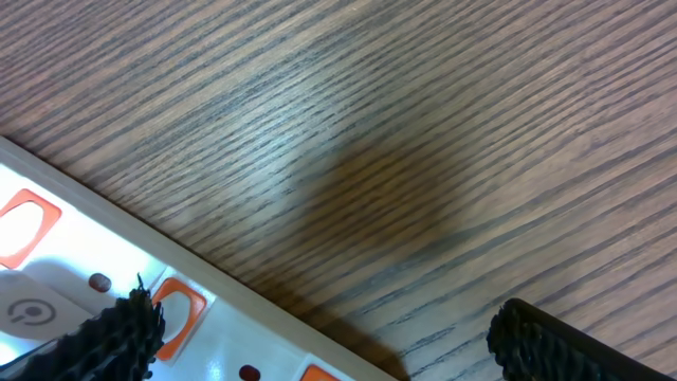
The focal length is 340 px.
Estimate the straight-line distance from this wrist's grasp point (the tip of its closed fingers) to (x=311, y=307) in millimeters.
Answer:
36

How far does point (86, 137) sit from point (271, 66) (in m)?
0.073

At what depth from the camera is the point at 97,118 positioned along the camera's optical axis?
0.408 feet

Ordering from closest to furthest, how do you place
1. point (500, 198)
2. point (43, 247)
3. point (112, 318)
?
point (112, 318)
point (43, 247)
point (500, 198)

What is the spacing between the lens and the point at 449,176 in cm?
12.5

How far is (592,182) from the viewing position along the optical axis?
0.408 ft

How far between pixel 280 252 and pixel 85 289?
6.1 cm

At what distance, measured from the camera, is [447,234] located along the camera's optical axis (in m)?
0.126

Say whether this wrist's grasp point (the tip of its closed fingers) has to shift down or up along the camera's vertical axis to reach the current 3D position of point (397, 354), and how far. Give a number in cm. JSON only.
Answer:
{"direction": "down", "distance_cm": 2.7}

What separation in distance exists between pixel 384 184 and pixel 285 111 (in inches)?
1.75

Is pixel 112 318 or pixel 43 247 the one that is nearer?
pixel 112 318

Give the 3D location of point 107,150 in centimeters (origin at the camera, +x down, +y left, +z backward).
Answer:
(-1.4, 8.4, -12.5)

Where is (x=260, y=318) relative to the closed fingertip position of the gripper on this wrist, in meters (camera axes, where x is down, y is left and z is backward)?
(0.007, 0.024, -0.018)

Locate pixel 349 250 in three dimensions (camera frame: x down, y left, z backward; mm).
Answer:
(22, -5, -127)

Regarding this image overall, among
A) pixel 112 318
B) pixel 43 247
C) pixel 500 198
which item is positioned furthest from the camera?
pixel 500 198

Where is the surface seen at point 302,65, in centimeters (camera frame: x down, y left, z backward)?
(-4.4, 1.2, -12.3)

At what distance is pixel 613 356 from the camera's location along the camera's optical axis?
0.064 meters

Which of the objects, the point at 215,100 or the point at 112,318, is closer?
the point at 112,318

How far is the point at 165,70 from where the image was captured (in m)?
0.123

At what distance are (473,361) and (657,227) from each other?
0.084 metres

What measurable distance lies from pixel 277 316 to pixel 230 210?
4.2 cm

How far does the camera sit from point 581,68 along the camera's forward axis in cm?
12.2

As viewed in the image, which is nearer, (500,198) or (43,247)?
(43,247)

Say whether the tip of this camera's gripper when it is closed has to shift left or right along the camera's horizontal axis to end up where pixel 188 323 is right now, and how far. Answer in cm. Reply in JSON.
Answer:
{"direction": "left", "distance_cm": 4.5}

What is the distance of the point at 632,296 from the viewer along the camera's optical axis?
12.7 cm

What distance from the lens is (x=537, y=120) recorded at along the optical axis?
123 mm

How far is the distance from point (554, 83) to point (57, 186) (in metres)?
0.176
